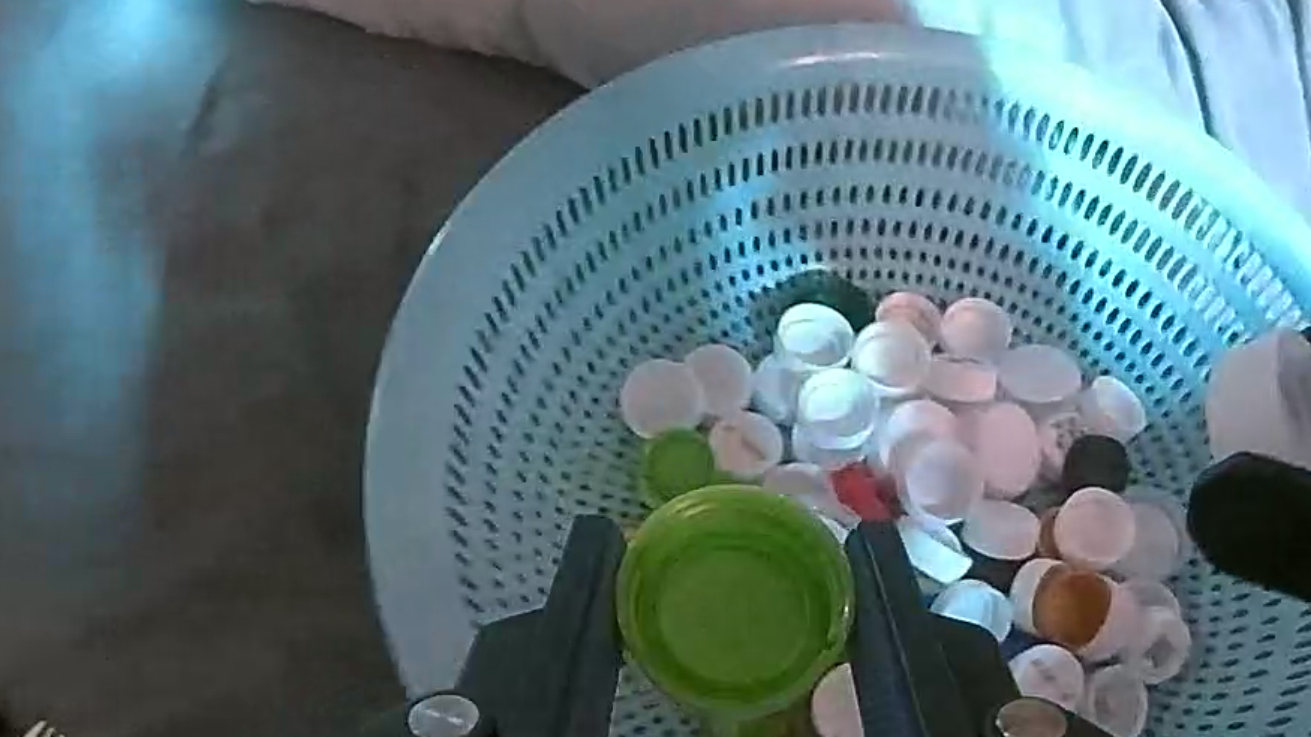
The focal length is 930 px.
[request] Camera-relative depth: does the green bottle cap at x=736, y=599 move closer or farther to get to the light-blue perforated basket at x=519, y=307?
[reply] farther
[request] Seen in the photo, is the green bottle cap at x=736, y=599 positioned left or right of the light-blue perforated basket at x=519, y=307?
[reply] right
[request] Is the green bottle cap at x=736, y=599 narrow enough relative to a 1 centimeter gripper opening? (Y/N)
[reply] N
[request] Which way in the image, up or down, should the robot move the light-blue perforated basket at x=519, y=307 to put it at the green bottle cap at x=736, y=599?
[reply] down
